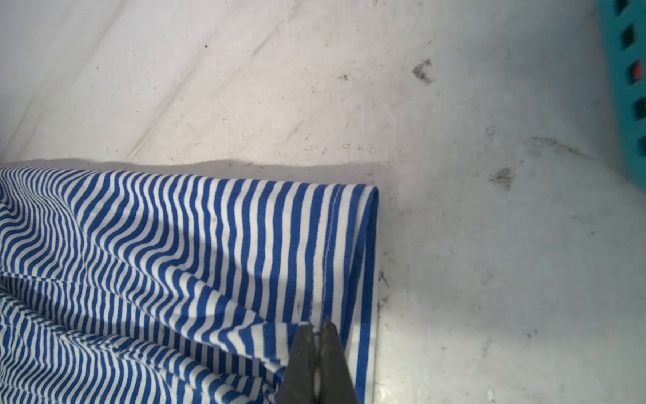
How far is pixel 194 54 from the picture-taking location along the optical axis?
0.520 ft

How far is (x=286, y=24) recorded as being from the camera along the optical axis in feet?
0.452

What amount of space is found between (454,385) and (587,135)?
0.357 feet

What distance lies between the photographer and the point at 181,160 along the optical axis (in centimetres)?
16.1

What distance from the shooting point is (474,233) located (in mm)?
109

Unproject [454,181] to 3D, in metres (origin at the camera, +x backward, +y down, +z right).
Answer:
(-0.111, -0.008, 0.058)

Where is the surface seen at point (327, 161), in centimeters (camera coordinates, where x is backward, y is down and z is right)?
(-12.9, -2.0, 0.2)

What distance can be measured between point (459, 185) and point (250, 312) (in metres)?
0.122

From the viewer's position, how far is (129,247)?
0.160m

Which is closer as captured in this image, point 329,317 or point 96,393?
point 329,317

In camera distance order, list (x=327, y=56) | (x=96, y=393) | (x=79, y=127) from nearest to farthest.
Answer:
(x=327, y=56) < (x=96, y=393) < (x=79, y=127)

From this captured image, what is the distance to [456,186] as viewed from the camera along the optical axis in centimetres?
11.1

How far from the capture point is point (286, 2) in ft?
0.452

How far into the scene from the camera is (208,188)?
14.2 centimetres

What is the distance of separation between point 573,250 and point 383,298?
2.99 inches

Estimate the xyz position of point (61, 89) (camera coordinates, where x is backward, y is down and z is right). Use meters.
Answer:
(-0.204, -0.092, -0.228)

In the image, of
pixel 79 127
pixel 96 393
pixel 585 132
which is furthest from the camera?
pixel 79 127

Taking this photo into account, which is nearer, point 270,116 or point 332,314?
point 332,314

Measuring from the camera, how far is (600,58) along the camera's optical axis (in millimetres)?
96

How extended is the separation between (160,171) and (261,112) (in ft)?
0.283

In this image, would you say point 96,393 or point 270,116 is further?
point 96,393

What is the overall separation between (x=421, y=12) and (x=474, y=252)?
105 mm

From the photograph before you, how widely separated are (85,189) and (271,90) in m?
0.158
